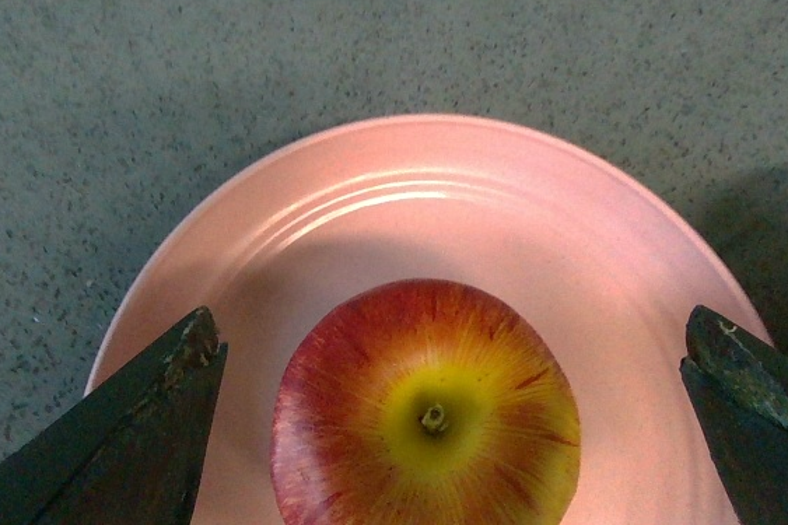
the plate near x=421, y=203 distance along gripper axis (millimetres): 99
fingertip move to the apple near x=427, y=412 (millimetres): left: 1, then down: 29, then forward: 2
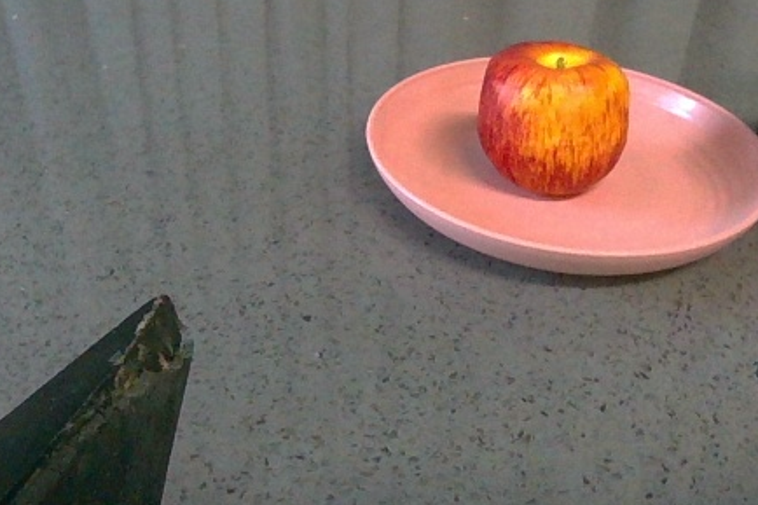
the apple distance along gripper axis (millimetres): 190
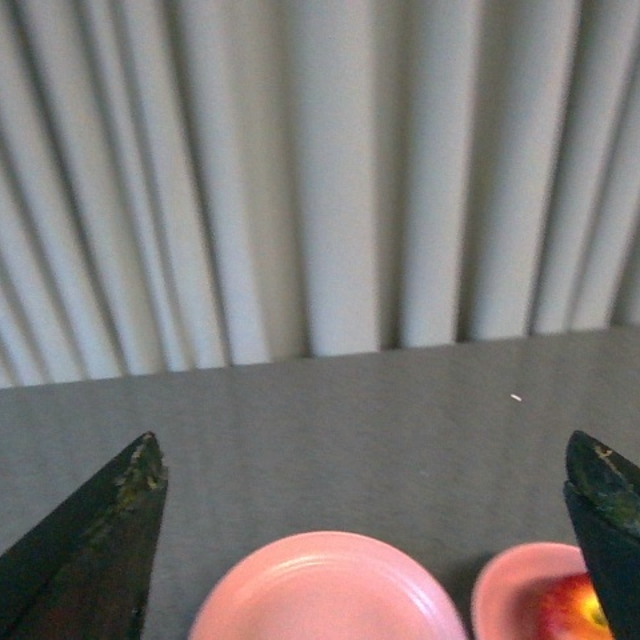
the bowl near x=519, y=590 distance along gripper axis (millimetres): 167
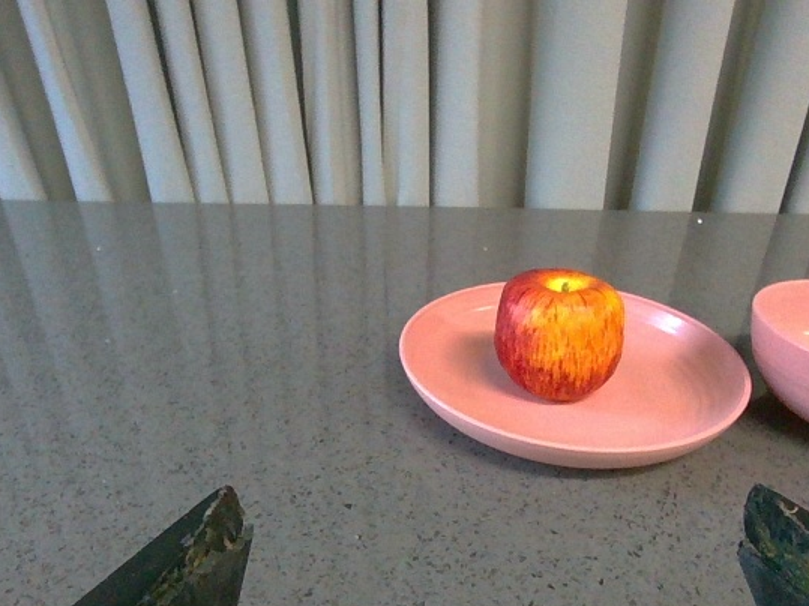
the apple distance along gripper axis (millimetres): 191
